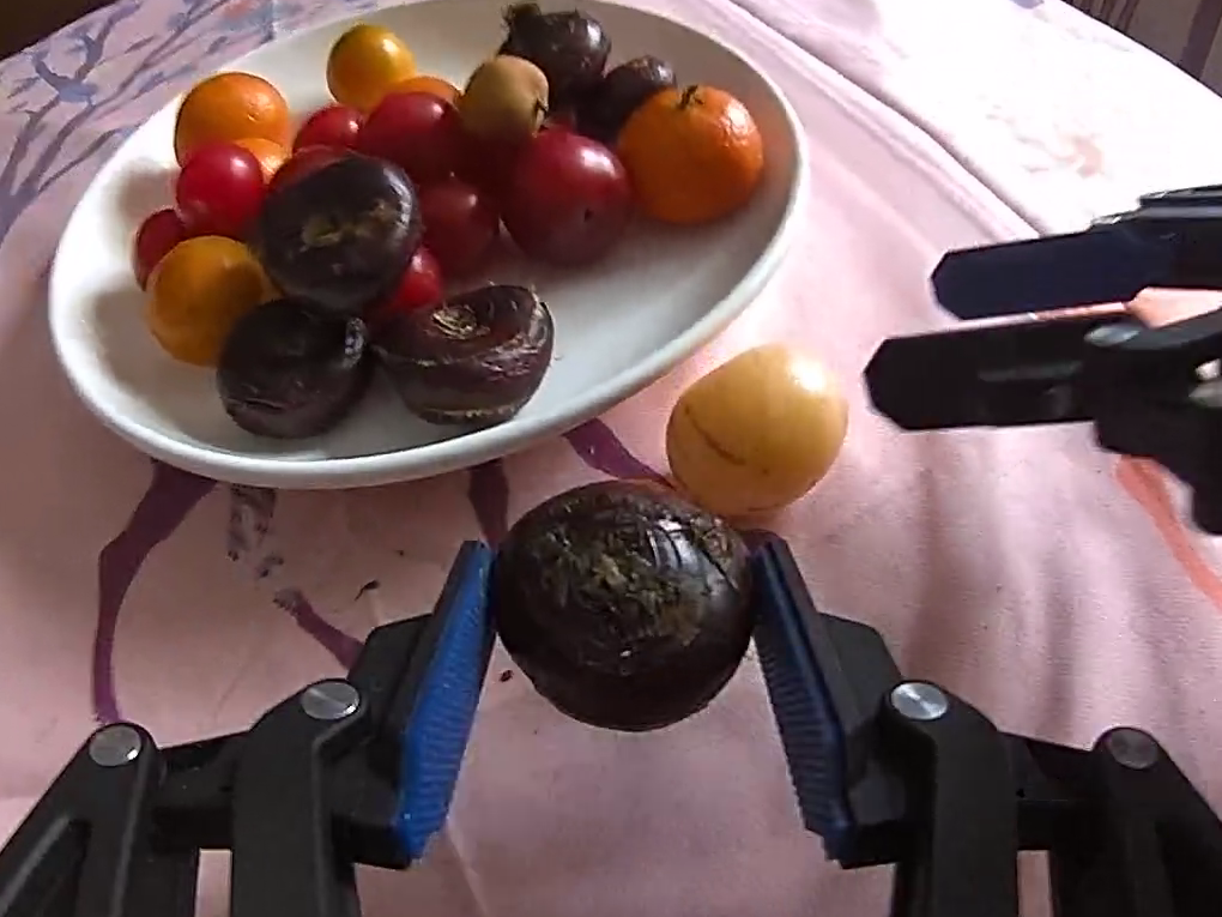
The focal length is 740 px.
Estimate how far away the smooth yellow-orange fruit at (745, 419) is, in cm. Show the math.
Real size ≈ 3.5 cm
Edge pixels: (712, 370), (799, 498)
Size in pixels = √((799 - 712)² + (498 - 370)²) = 155 px
Distance from the camera = focal length · real size / size in pixels = 740 · 3.5 / 155 = 16.7 cm
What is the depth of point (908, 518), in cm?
17.3
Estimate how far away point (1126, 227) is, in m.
0.142
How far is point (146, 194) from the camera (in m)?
0.235
